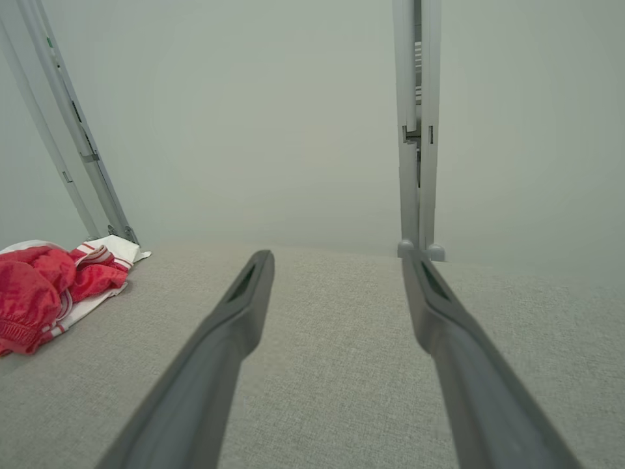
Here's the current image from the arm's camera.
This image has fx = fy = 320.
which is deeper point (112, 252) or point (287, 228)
point (287, 228)

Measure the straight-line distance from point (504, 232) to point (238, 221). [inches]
26.8

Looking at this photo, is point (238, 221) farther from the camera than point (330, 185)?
Yes.

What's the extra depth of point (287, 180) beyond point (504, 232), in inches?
7.1

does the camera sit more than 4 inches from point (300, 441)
Yes.

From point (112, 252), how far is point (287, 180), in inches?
16.5

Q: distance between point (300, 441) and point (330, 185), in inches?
23.8

